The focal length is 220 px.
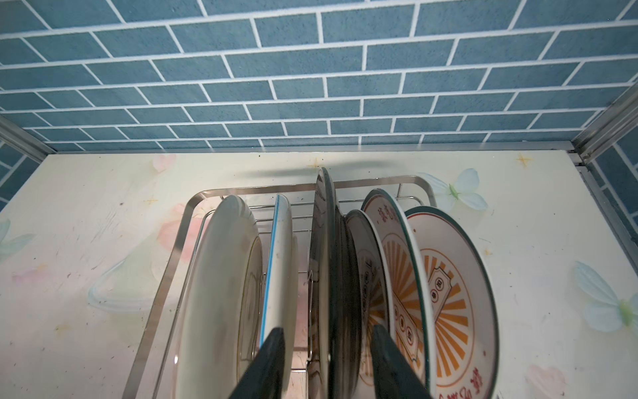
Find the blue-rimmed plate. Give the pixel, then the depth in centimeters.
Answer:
[281,242], 15.0 centimeters

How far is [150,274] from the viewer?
14.41 inches

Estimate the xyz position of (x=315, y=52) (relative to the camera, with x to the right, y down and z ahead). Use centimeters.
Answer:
(-1.4, -22.2, 33.8)

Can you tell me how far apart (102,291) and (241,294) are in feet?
1.166

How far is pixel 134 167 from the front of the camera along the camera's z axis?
1.616ft

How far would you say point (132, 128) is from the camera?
1.621 ft

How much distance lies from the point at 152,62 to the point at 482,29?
499 millimetres

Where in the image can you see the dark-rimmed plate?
(324,242)

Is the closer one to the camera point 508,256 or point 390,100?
point 508,256

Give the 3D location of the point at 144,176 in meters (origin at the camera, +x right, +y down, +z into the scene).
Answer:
(-0.384, -0.066, 0.478)

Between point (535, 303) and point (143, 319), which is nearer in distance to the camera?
point (535, 303)

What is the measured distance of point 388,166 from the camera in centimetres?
42.8

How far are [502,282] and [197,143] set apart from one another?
0.627 metres

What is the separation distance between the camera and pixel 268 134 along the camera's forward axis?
18.90 inches

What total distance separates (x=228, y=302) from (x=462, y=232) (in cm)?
17.8

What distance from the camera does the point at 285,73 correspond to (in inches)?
14.54

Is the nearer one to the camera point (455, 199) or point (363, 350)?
point (363, 350)

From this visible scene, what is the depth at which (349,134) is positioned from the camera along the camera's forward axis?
18.40 inches

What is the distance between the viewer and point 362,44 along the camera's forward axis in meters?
0.326
